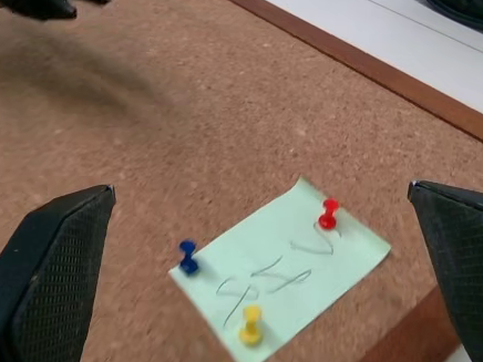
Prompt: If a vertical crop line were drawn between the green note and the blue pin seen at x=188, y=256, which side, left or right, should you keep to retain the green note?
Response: Right

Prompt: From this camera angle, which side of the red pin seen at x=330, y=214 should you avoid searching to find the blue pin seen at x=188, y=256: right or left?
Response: Right

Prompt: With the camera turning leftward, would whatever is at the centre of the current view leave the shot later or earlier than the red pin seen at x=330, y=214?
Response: Later

